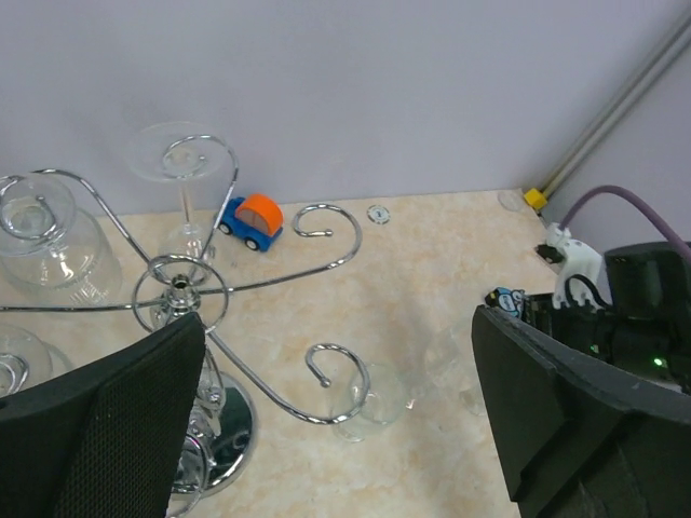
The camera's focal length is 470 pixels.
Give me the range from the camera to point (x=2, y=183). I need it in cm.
28.2 cm

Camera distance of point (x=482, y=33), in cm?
60.8 cm

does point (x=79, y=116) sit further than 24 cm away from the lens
Yes

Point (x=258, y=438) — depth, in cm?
55.8 cm

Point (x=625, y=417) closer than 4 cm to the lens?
No

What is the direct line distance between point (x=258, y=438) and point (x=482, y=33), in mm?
586 mm

